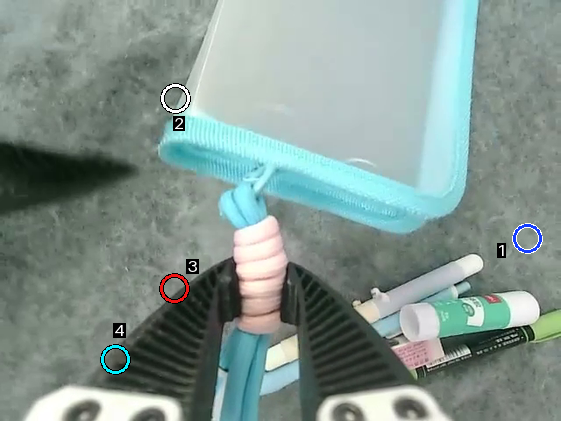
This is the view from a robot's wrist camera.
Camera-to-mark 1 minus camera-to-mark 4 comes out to 16 cm.
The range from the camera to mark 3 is 22 cm.
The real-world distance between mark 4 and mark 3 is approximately 14 cm.
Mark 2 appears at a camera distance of 23 cm.
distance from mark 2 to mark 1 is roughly 23 cm
